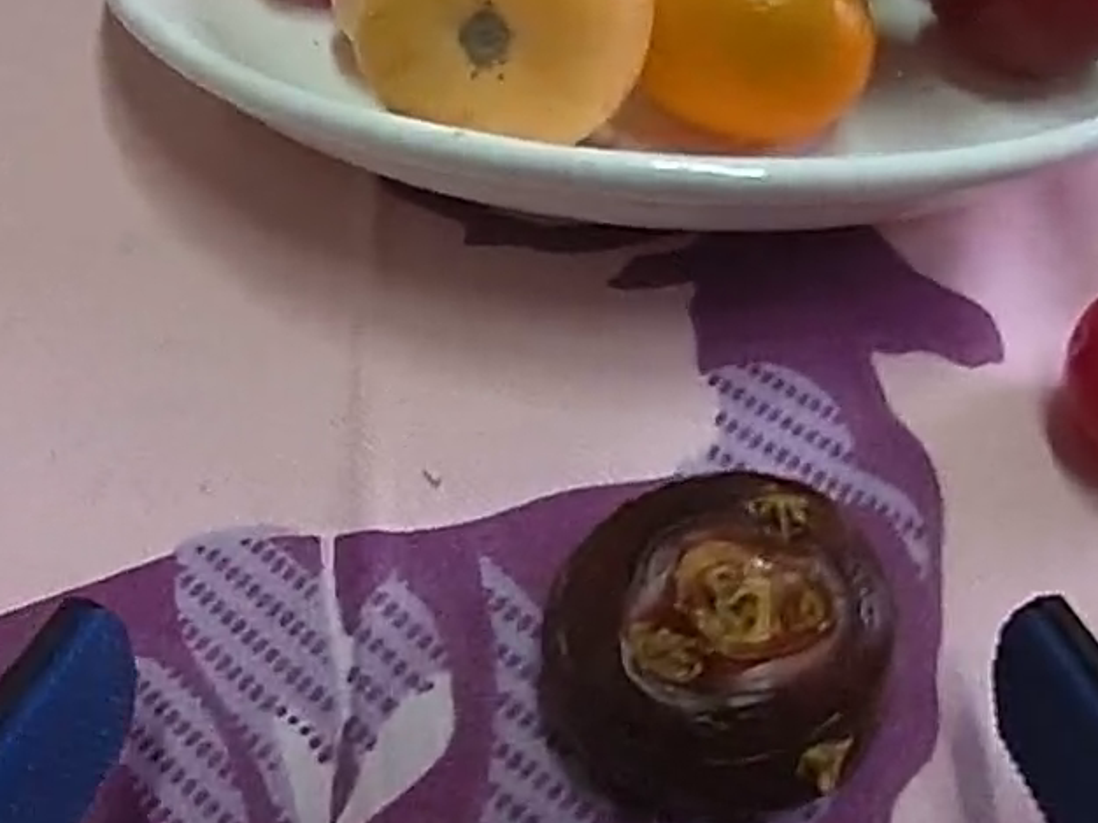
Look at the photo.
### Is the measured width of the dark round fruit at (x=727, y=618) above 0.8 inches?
yep

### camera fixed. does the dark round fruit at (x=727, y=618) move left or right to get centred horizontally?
left

